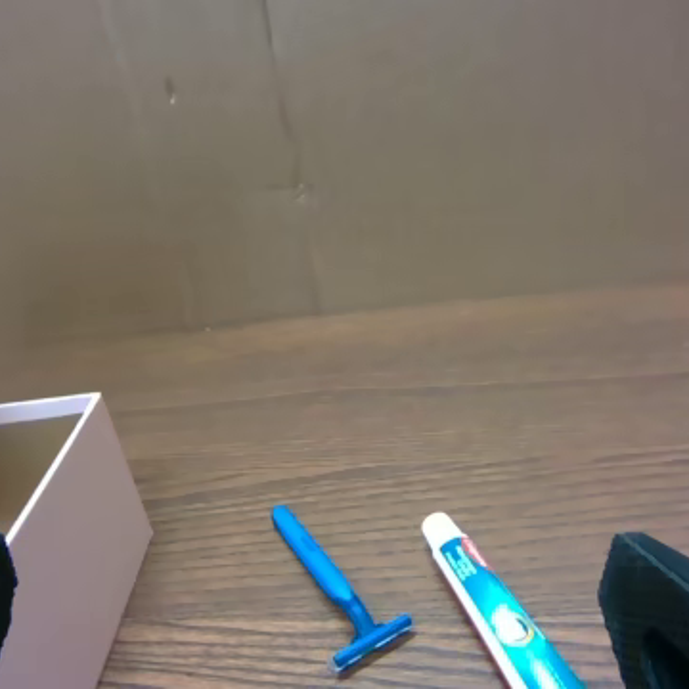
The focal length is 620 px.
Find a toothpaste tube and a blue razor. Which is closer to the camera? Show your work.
Toothpaste tube: pixel (527, 659), depth: about 25.0 cm
Blue razor: pixel (374, 634), depth: about 28.3 cm
Compare the depths: 25.0 < 28.3
Closer: toothpaste tube
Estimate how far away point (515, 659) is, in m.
0.252
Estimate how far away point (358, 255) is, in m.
0.612
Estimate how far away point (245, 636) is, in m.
0.306
